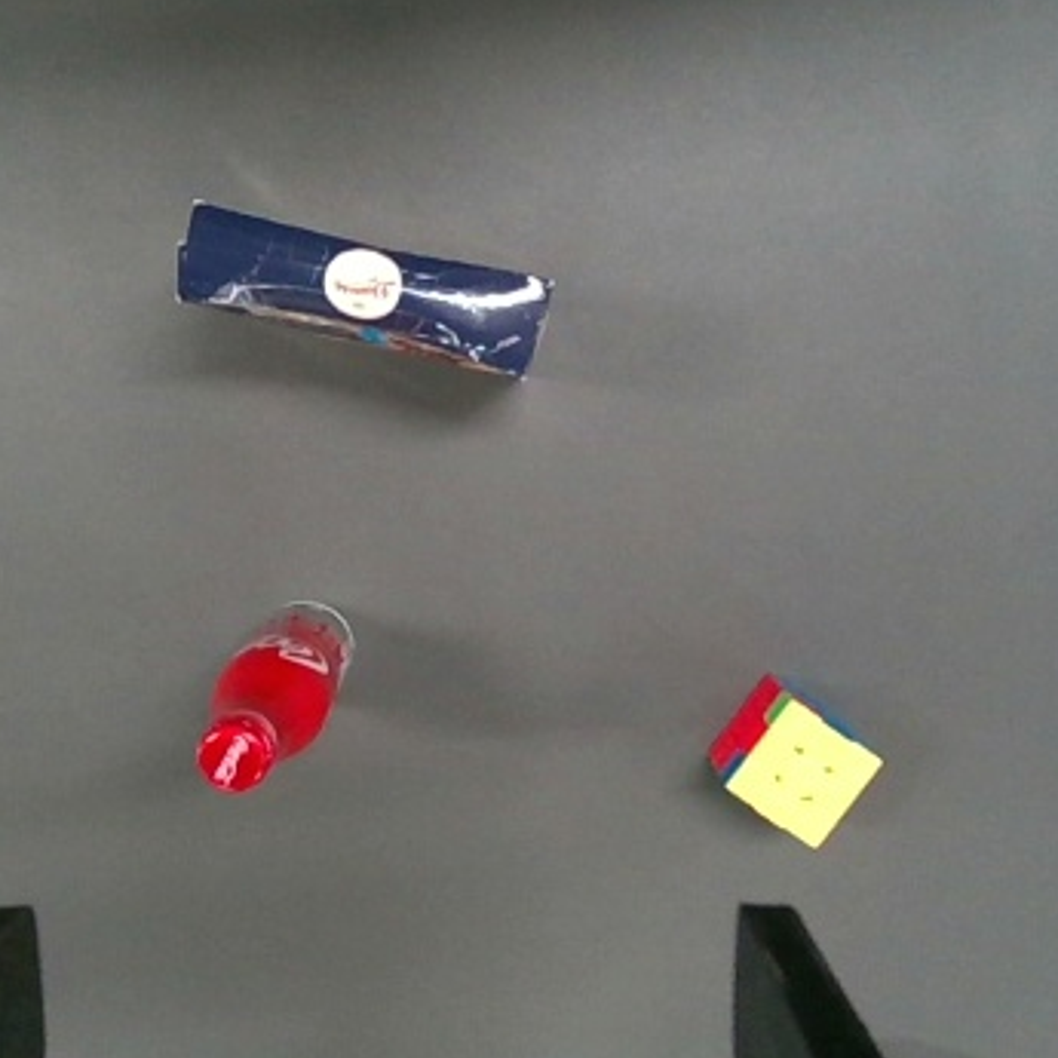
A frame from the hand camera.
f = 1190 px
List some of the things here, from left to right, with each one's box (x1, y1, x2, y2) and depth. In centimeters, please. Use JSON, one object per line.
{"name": "dark blue box", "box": [178, 202, 552, 377], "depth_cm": 49.5}
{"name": "red bottle", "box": [196, 604, 353, 794], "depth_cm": 50.7}
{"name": "yellow puzzle cube", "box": [724, 696, 883, 849], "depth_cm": 58.7}

